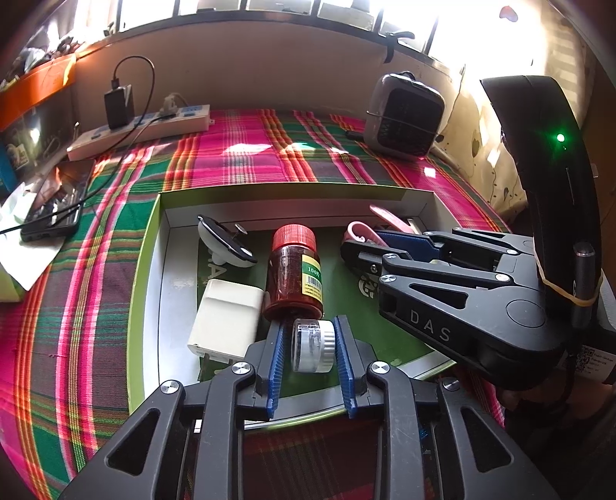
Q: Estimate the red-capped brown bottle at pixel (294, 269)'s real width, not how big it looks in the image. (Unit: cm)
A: approx. 2.9 centimetres
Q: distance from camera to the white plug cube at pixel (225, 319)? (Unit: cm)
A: approx. 10.9 centimetres
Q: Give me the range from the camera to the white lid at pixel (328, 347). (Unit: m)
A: approx. 0.103 metres
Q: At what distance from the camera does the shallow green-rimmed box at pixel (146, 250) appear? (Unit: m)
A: approx. 0.113 metres
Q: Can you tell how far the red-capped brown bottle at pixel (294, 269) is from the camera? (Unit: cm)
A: approx. 12.2 centimetres
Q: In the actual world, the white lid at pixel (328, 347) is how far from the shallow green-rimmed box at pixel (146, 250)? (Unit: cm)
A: approx. 11.2 centimetres
